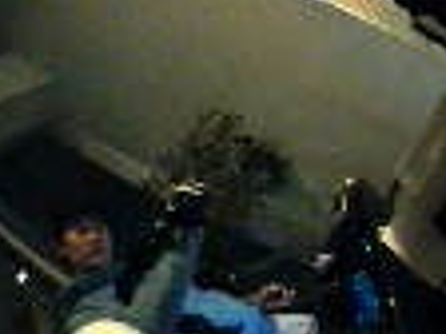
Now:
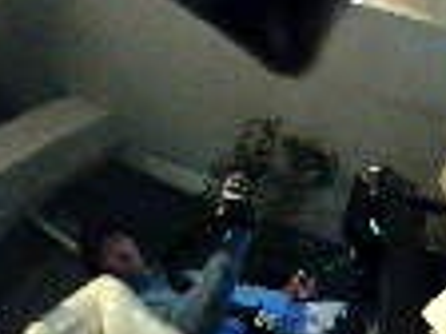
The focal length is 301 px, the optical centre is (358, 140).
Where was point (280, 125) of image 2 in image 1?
[240, 121]
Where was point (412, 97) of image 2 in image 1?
[382, 112]
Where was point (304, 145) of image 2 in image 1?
[259, 146]
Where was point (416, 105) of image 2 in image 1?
[384, 121]
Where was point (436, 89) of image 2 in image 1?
[406, 108]
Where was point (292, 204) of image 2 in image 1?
[238, 206]
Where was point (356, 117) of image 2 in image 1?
[322, 124]
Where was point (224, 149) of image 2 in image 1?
[174, 138]
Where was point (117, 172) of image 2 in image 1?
[50, 149]
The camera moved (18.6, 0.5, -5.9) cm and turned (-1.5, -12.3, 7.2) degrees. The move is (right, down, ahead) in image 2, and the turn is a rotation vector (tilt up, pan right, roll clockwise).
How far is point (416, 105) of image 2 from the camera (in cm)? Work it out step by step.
Same point in image 1: (384, 121)
Lens distortion: small
Corrected for the turn = (384, 121) rotated by (1.5, 12.3, -7.2) degrees = (448, 105)
Disparity in x = 448 - 416 = 32 px
Pixels from centre = 448 - 358 = 90 px
Depth = (focal length * move right - pixels from centre * move ahead) / disparity = (301 * 18.6 - 90 * (-5.9)) / 32 = (5598.6 - (-531)) / 32 = 6129.6 / 32 = 191.6 cm
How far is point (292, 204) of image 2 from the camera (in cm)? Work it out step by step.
Same point in image 1: (238, 206)
Lens distortion: too large to triangulate
Depth by eye ≈ 243.6 cm
